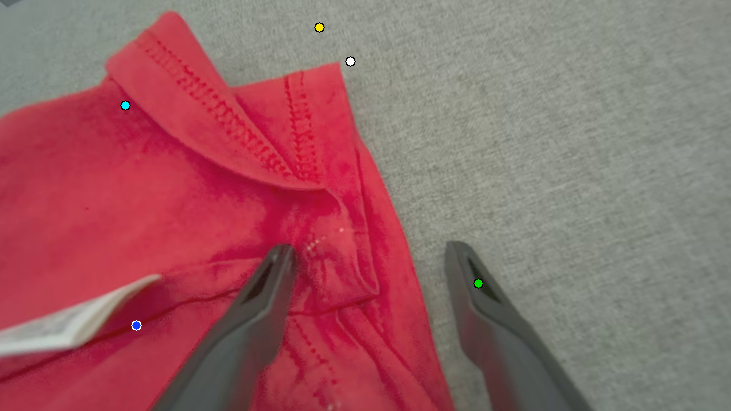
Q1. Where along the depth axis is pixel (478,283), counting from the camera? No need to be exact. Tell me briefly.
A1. It's 89 mm away.

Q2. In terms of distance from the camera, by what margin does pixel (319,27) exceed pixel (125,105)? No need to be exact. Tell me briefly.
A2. Something like 38 mm.

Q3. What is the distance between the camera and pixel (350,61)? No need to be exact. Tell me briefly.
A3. 137 mm from the camera.

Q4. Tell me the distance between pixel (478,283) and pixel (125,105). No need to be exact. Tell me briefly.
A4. ~112 mm

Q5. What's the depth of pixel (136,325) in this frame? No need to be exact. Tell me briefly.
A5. Somewhere near 101 mm.

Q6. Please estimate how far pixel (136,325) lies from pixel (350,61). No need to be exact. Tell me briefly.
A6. It's about 110 mm.

